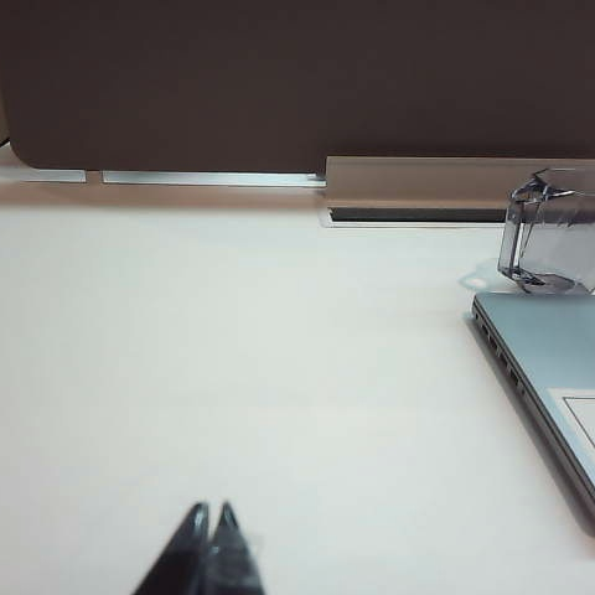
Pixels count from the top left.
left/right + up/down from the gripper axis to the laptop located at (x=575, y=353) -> right by 8.7 inches, then down by 5.8 inches
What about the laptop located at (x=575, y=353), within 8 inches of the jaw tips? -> no
